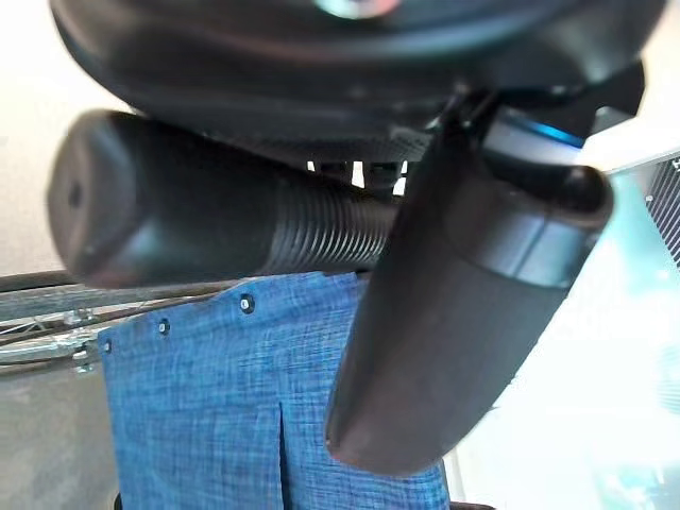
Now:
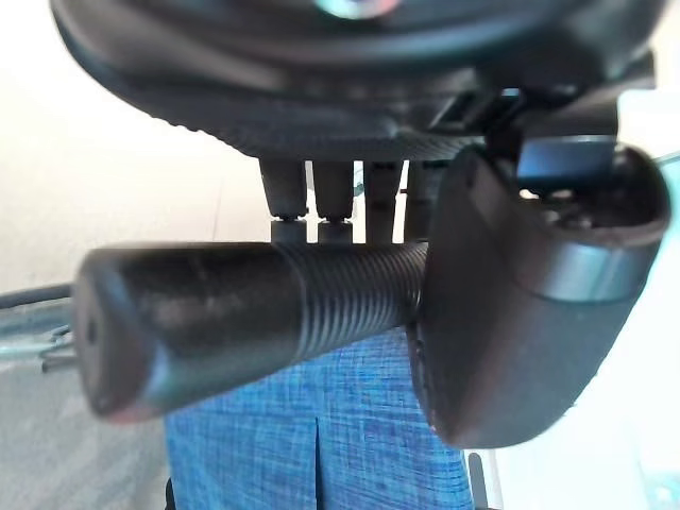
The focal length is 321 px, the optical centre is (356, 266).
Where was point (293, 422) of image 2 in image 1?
[256, 409]
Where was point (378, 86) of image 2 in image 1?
on the gripper
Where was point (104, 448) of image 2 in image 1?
[43, 471]
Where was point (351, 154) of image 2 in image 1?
on the gripper
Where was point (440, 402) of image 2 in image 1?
on the gripper
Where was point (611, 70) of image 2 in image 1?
on the gripper
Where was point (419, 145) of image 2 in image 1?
on the gripper
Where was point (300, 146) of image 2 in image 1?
on the gripper
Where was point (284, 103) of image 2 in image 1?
on the gripper
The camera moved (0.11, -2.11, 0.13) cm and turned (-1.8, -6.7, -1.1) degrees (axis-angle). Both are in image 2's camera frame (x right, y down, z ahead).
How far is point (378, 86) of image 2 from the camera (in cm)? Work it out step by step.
Match in image 1: it moves with the camera, so can't triangulate
Depth by eye ≈ 4.6 cm
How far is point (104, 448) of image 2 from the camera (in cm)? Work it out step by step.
Match in image 1: (43, 471)
Lens distortion: too large to triangulate
Depth by eye ≈ 58.1 cm
